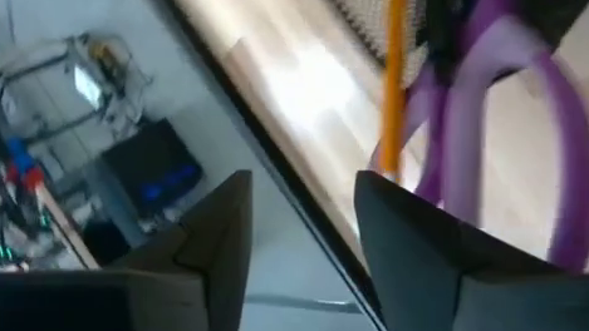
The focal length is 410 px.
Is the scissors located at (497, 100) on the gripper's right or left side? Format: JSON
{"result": "right"}

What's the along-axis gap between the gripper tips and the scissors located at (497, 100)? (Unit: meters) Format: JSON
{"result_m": 0.123}

